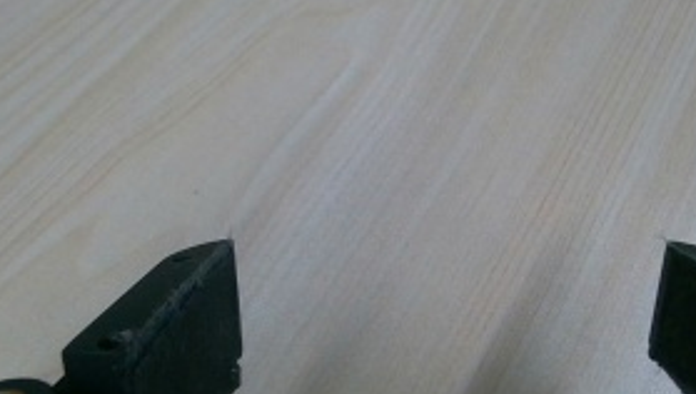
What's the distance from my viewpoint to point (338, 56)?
Maybe 7 inches.
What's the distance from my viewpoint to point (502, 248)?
Maybe 5 inches.
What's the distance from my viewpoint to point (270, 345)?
Maybe 5 inches.
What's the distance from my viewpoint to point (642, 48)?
Maybe 7 inches.
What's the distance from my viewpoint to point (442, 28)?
Maybe 7 inches.
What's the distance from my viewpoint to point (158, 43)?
Maybe 7 inches.
